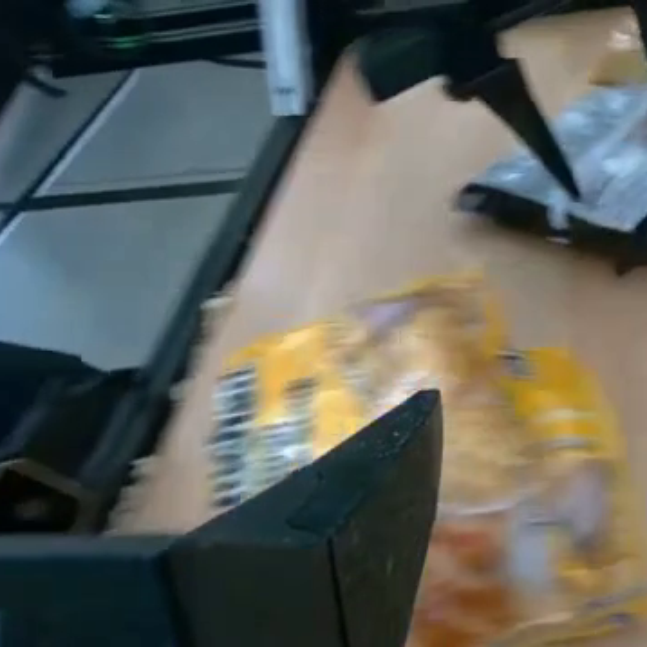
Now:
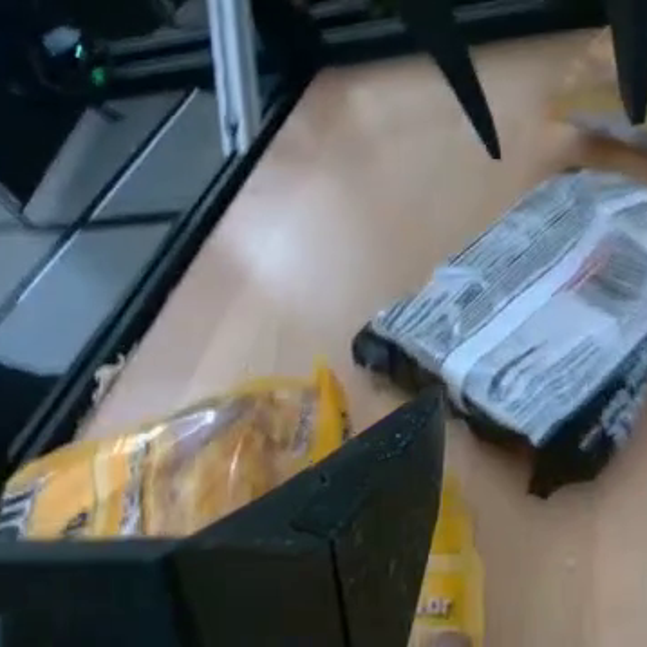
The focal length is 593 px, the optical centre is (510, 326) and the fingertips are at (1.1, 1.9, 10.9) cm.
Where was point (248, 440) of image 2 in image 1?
[446, 316]
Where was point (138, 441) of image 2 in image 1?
[328, 328]
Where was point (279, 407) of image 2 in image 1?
[456, 295]
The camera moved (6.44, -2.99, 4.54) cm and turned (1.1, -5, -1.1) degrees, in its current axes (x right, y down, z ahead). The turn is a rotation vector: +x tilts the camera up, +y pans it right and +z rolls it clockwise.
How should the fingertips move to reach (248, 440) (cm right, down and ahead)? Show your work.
Match in image 1: (446, 316)
Lens distortion: small
With the camera's turn undone = (446, 316) rotated by (-1.1, 5, 1.1) degrees = (498, 327)
Disparity in x = 498 − 248 = 250 px
Pixels from centre = 498 − 510 = -12 px
Depth = (focal length × move right − pixels from centre × move ahead) / disparity = (593 × 6.44 − (-12) × 4.54) / 250 = (3818.92 − (-54.48)) / 250 = 3873.4 / 250 = 15.5 cm
Right of the camera = (x − centre x) × depth / focal length = (248 − 510) × 15.5 / 593 = -6.8 cm
Down from the camera = (y − centre y) × depth / focal length = (440 − 326) × 15.5 / 593 = 3.0 cm
Offset = (right, down, depth) − fingertips = (-6.8, 3.0, 15.5) − (1.1, 1.9, 10.9) = (-7.9, 1.1, 4.6) cm
Would the fingertips close on that exact spot? no
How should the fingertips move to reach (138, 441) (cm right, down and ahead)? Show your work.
Match in image 1: (328, 328)
Lens distortion: small
With the camera's turn undone = (328, 328) rotated by (-1.1, 5, 1.1) degrees = (383, 336)
Disparity in x = 383 − 138 = 245 px
Pixels from centre = 383 − 510 = -127 px
Depth = (focal length × move right − pixels from centre × move ahead) / disparity = (593 × 6.44 − (-127) × 4.54) / 245 = (3818.92 − (-576.58)) / 245 = 4395.5 / 245 = 17.9 cm
Right of the camera = (x − centre x) × depth / focal length = (138 − 510) × 17.9 / 593 = -11.2 cm
Down from the camera = (y − centre y) × depth / focal length = (441 − 326) × 17.9 / 593 = 3.5 cm
Offset = (right, down, depth) − fingertips = (-11.2, 3.5, 17.9) − (1.1, 1.9, 10.9) = (-12.3, 1.6, 7.0) cm
Would the fingertips close on that exact spot? no
